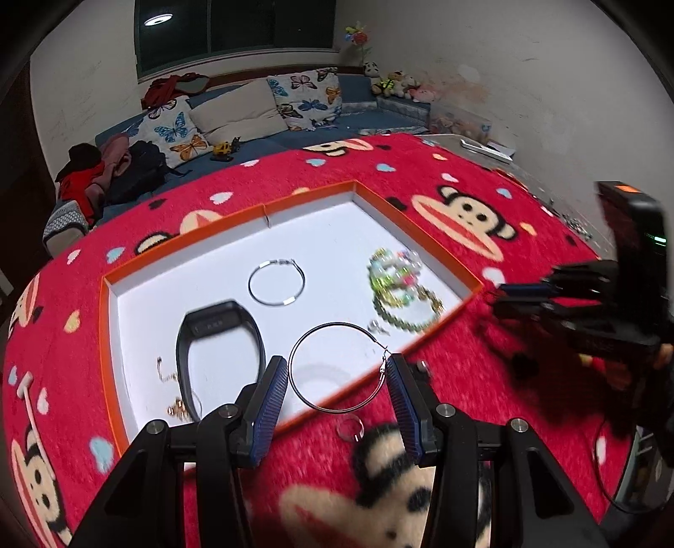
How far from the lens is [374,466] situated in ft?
0.45

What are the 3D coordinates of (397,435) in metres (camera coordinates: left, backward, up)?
(-0.039, -0.151, -0.094)

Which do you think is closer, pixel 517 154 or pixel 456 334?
pixel 456 334

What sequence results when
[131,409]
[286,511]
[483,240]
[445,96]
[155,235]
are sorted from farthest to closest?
[445,96]
[483,240]
[155,235]
[131,409]
[286,511]

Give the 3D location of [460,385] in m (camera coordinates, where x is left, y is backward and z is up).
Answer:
(-0.095, -0.175, -0.071)

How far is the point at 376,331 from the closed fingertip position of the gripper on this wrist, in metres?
0.07

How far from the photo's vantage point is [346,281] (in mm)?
228

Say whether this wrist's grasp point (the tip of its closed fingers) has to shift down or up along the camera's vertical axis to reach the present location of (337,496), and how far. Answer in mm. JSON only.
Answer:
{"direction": "down", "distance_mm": 90}

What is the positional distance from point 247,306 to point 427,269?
0.17 metres

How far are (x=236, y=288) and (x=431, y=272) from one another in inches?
7.26

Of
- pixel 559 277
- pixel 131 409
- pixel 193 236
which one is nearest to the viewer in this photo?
pixel 131 409

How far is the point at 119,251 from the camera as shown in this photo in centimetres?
24.0

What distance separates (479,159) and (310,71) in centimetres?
166.8

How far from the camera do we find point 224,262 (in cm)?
23.1

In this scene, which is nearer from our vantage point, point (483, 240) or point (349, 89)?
point (483, 240)

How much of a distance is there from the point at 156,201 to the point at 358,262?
32.4cm

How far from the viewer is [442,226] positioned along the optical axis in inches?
11.95

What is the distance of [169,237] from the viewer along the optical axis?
257 millimetres

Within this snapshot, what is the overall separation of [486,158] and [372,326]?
626 millimetres

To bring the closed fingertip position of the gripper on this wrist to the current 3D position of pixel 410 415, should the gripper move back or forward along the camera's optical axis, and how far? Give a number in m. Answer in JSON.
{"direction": "back", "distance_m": 0.055}

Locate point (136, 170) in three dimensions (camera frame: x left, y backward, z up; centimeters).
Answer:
(99.3, -87.6, 60.6)

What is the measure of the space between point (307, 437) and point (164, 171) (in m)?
1.34

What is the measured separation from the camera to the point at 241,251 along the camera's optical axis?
0.24m

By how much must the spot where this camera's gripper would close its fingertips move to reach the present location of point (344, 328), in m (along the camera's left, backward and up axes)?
(-0.006, -0.069, 0.008)

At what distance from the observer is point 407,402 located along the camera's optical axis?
0.08 meters

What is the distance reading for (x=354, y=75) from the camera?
1.73 metres

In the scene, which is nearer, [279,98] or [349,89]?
[279,98]
